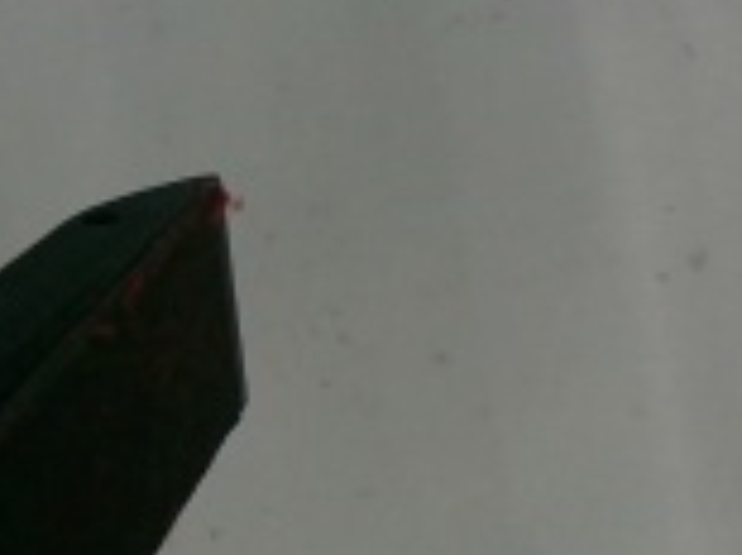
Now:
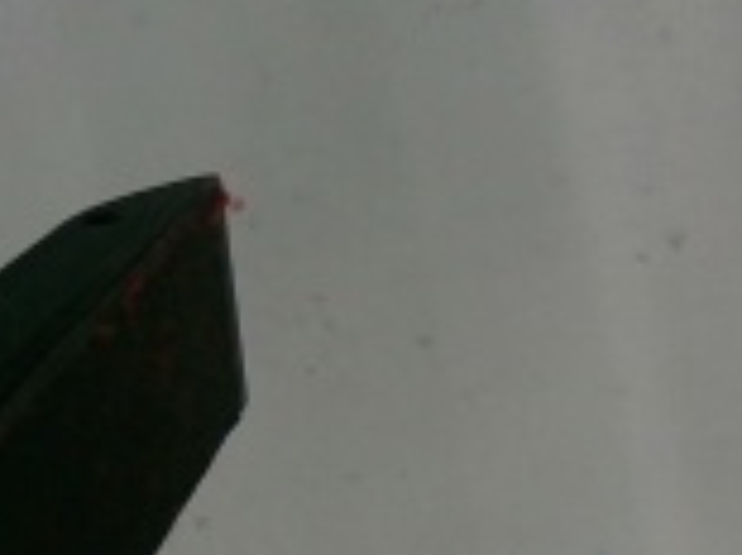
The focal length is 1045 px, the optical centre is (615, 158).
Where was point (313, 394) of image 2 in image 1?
[327, 408]
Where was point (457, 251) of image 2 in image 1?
[474, 266]
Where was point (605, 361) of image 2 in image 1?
[623, 381]
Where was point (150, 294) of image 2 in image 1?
on the gripper
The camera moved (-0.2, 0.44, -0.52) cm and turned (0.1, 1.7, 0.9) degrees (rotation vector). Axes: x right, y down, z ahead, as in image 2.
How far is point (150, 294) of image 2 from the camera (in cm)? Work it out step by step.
In image 1: it moves with the camera, so can't triangulate
Depth by eye ≈ 7.7 cm
